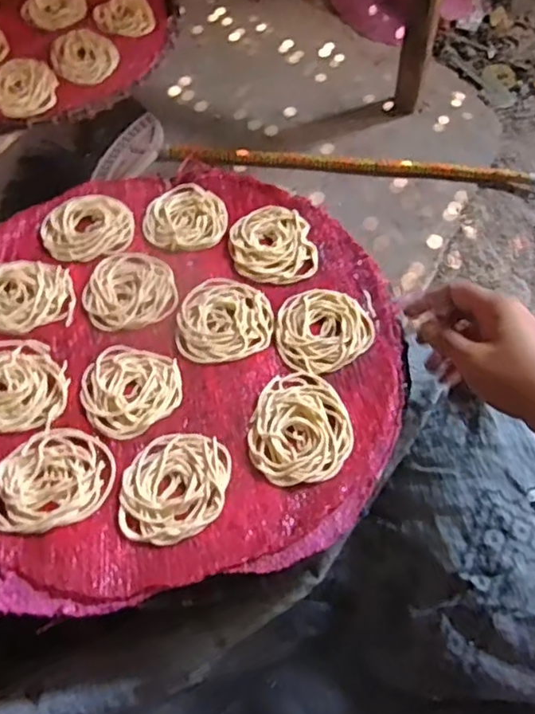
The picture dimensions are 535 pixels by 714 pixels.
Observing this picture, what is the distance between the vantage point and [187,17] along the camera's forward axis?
1327 mm

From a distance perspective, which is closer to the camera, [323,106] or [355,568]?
[355,568]

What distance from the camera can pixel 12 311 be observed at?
19.07 inches

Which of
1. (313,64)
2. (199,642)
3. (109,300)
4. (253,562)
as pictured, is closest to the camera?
(253,562)

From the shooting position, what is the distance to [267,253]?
0.499 m

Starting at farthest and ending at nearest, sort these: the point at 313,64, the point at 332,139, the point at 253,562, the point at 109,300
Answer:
the point at 313,64 → the point at 332,139 → the point at 109,300 → the point at 253,562

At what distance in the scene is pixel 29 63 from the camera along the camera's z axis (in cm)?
68.9

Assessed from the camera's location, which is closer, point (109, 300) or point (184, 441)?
point (184, 441)

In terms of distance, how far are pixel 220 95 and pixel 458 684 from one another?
1081mm

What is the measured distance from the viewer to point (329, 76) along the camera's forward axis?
1.210 meters

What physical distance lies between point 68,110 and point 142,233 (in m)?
0.245

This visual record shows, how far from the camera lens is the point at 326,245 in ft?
1.646

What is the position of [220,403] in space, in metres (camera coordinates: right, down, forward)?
(-0.031, 0.030, 0.443)

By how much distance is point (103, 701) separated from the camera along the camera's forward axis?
0.398 meters

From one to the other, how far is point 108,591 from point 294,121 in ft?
3.102

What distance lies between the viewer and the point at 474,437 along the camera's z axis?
48.5 centimetres

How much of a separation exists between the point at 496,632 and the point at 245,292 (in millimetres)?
301

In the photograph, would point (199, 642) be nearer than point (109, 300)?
Yes

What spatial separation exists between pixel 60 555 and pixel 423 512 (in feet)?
0.841

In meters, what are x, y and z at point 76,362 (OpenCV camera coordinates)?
(-0.134, 0.001, 0.468)

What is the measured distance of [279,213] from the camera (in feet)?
1.695

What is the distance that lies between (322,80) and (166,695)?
109.2 centimetres

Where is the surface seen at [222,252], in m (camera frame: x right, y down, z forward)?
(-0.035, -0.086, 0.511)
